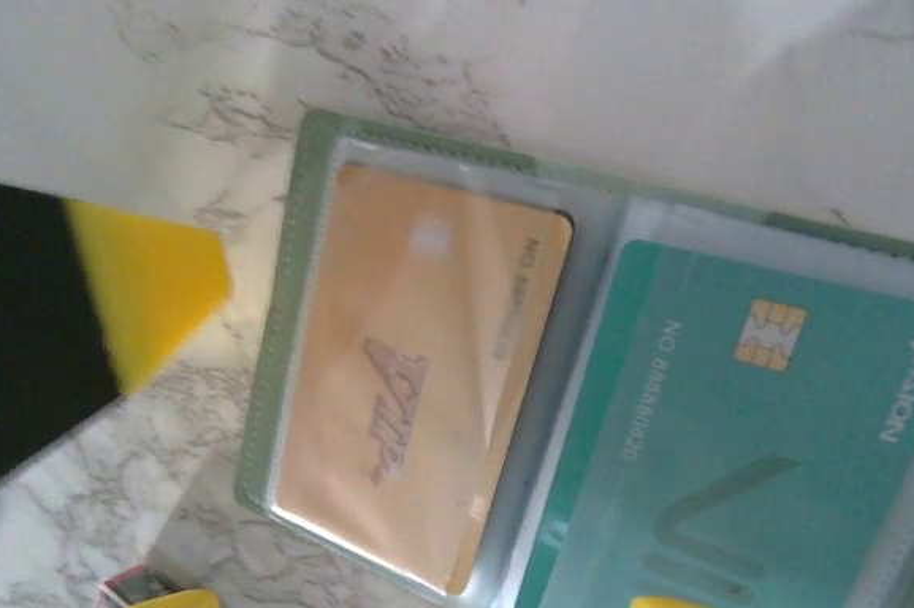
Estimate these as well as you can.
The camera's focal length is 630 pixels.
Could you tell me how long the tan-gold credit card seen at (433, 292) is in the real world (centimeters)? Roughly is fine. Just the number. 9
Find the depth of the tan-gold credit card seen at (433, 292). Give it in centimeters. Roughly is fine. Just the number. 14
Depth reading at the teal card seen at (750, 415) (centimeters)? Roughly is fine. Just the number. 11
